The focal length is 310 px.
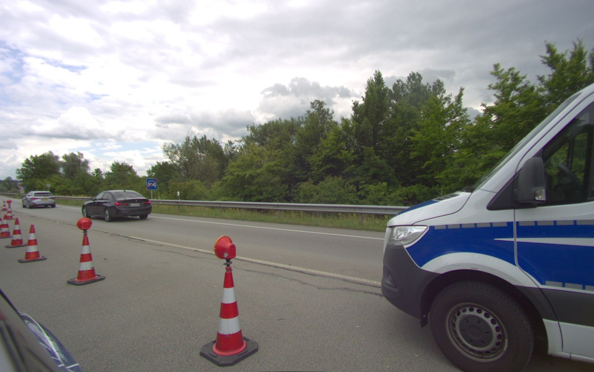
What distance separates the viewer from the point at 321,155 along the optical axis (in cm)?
1958

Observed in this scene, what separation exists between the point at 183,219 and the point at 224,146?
215 feet

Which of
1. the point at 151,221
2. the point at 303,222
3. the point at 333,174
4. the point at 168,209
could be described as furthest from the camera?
the point at 168,209

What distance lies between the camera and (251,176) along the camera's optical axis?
814 inches

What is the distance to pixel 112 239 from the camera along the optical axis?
9.51 m

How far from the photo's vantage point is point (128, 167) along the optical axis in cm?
6416

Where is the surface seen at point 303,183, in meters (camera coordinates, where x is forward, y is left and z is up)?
(20.03, -0.70, 0.06)

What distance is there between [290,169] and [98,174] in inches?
2679

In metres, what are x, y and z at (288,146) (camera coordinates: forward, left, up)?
(21.41, 0.25, 2.61)

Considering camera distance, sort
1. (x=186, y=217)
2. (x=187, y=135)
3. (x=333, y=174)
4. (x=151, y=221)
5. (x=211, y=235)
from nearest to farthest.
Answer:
(x=211, y=235), (x=151, y=221), (x=186, y=217), (x=333, y=174), (x=187, y=135)

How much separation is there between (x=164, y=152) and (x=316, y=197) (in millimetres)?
42202

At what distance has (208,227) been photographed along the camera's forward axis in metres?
12.3

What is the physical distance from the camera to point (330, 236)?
935 centimetres

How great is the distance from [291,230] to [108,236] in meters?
5.94

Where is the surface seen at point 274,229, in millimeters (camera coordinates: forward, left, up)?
(11088, 640, -1547)

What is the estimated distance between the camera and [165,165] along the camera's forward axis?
4931 centimetres

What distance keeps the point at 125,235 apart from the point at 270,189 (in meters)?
9.65

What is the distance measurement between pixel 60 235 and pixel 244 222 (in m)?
6.58

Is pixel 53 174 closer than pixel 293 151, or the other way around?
pixel 293 151

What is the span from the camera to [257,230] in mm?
10942

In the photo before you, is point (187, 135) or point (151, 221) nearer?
point (151, 221)

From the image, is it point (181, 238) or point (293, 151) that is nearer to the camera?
point (181, 238)

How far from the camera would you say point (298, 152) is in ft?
72.1
